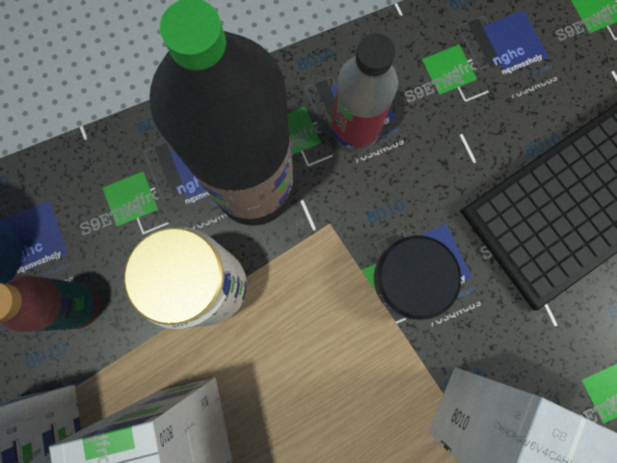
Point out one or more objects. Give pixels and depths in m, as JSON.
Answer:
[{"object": "jar", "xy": [183, 279], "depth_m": 0.388}, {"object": "bottle", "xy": [47, 304], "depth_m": 0.425}]

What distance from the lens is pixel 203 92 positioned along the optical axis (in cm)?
27.5

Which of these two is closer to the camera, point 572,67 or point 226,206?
point 226,206

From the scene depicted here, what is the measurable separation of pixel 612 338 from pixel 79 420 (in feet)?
1.831

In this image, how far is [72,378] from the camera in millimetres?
518

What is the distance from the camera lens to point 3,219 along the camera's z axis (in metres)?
0.545

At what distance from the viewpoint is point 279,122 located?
0.320 metres

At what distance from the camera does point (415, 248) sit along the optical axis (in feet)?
1.661

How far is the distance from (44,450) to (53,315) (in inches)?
4.63

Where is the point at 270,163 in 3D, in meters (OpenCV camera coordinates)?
(-0.028, -0.049, 0.365)

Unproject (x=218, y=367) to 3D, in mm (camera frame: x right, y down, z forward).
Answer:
(-93, 140, 520)

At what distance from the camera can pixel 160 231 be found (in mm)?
394

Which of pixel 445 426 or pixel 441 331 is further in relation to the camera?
pixel 441 331

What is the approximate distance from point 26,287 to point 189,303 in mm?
143

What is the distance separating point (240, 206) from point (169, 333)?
171 mm

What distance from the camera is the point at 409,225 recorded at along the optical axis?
547 millimetres

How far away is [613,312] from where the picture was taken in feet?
1.749

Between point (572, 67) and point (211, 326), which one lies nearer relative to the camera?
point (211, 326)
